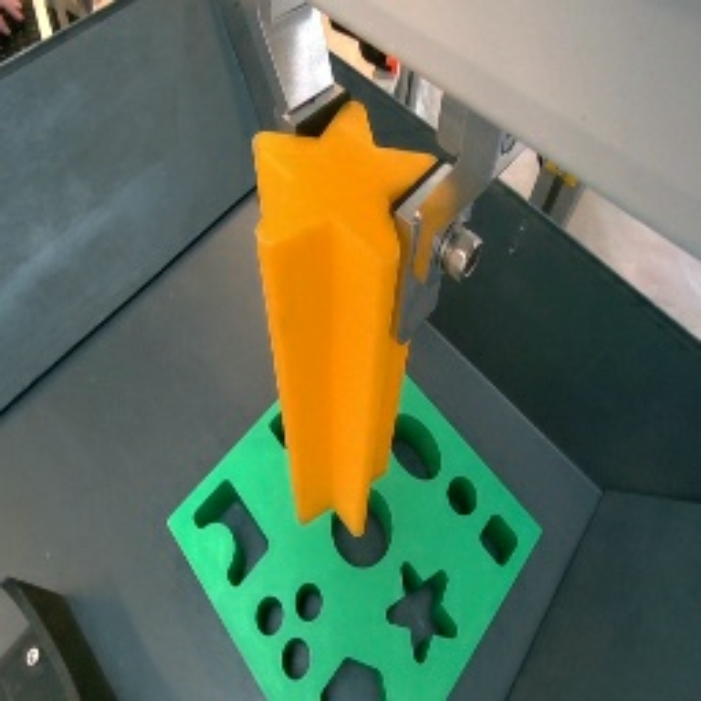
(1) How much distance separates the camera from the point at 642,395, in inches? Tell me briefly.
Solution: About 14.5 inches from the camera.
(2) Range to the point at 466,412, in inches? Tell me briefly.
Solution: Depth: 18.2 inches.
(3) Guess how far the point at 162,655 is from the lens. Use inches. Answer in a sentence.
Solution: That's 14.4 inches.
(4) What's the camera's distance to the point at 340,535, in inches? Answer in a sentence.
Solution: It's about 15.9 inches away.
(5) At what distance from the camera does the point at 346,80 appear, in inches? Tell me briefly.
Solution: Estimated at 18.2 inches.
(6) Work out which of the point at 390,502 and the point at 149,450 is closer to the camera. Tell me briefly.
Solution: Looks like the point at 390,502.
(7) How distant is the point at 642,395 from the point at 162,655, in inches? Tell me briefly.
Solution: Roughly 17.7 inches in a straight line.
